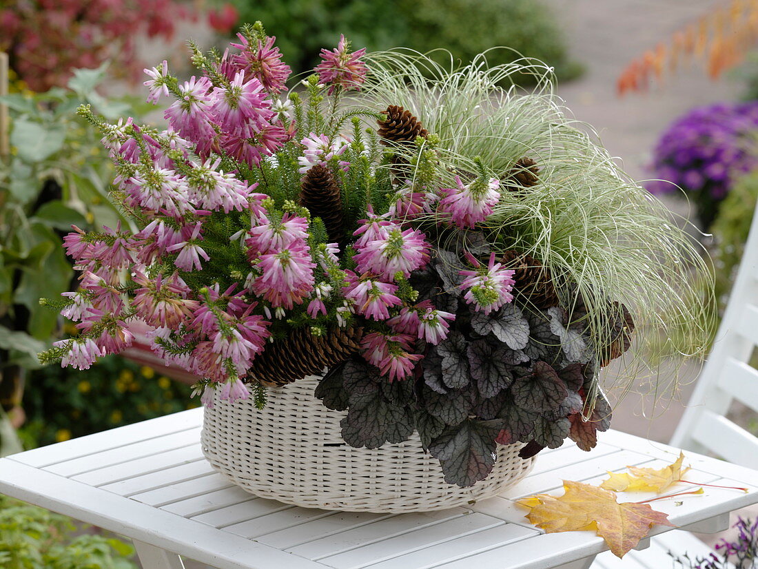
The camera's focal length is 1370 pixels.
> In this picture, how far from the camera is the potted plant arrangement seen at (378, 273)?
It's roughly 1.25m from the lens.
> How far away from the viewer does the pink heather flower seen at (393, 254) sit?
Looks like 1.23m.
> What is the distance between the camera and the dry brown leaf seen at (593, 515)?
Its depth is about 1.36m.
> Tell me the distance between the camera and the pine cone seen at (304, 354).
The camera is 1.28m from the pine cone seen at (304, 354).
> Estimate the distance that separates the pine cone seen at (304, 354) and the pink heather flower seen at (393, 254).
That's roughly 0.13m.
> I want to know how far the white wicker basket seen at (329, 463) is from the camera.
Around 1.35m.
